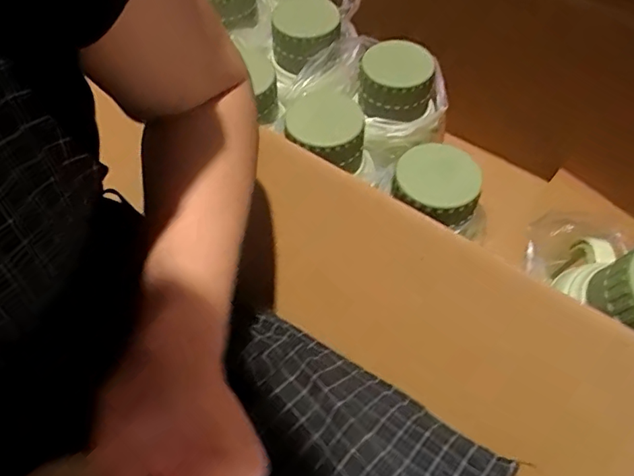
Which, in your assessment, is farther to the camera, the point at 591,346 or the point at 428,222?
the point at 428,222

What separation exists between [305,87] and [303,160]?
0.632ft

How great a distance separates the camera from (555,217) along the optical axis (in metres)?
0.562

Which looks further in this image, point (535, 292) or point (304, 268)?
point (304, 268)

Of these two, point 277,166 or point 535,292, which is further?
point 277,166

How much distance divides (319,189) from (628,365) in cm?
29.9

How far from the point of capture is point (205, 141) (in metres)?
0.383

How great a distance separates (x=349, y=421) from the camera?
38.3cm

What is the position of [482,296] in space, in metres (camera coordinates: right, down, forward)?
(0.137, 0.049, 0.449)

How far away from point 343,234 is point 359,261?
0.031m

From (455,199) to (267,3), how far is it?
0.486 metres

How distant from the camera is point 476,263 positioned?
0.444 metres

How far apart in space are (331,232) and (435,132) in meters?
0.257

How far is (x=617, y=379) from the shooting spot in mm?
417

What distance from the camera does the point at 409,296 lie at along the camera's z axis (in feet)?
1.619

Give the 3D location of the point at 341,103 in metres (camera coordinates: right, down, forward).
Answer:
(0.031, -0.168, 0.676)

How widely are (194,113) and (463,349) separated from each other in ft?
0.995

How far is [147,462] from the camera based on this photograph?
0.256m

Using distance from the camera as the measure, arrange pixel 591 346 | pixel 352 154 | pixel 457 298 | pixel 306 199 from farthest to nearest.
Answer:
pixel 352 154
pixel 306 199
pixel 457 298
pixel 591 346

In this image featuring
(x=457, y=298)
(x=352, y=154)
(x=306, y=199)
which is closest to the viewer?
(x=457, y=298)

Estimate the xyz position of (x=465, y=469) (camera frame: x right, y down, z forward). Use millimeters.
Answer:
(103, 160, 373)

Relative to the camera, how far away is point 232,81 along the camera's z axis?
1.248 ft

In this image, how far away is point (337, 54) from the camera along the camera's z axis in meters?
0.744
